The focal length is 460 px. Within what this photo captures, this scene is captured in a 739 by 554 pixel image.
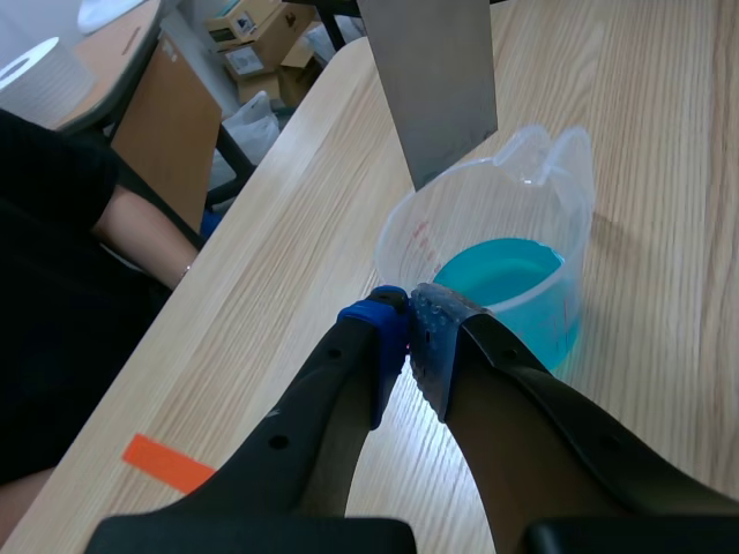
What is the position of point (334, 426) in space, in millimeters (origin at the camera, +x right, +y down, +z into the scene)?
(-6, 24, 76)

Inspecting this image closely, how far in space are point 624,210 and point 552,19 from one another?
0.264 m

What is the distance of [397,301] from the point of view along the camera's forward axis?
0.118 meters

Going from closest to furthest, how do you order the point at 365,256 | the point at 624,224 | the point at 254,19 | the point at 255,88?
1. the point at 624,224
2. the point at 365,256
3. the point at 254,19
4. the point at 255,88

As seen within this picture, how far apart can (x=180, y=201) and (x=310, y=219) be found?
0.910 m

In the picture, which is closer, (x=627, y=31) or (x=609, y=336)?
(x=609, y=336)

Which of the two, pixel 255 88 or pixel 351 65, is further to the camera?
pixel 255 88

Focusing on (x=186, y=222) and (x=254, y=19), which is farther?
(x=254, y=19)

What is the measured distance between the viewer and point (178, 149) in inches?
48.86

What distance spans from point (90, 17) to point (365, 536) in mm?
2256

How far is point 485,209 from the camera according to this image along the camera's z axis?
0.793 feet

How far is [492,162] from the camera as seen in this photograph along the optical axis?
0.723 ft

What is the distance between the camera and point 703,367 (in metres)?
0.208

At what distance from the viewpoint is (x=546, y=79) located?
38.0 centimetres

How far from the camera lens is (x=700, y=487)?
6.0 centimetres

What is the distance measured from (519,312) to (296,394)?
0.396 feet

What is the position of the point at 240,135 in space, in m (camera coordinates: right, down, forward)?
(-0.563, -0.645, 1.935)

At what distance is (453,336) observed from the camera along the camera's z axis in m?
0.102

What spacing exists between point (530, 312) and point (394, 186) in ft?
0.737

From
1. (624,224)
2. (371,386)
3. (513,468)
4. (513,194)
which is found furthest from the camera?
(624,224)

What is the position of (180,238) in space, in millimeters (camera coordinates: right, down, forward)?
(-276, -69, 651)

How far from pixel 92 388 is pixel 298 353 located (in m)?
0.329

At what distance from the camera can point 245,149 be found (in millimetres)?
1904
